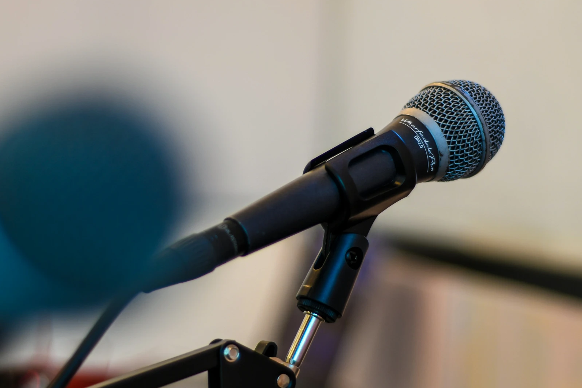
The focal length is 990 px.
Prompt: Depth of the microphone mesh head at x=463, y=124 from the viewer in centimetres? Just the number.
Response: 50.3

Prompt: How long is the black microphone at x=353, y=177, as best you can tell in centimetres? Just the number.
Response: 18.9

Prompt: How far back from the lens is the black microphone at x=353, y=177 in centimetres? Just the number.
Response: 46.0

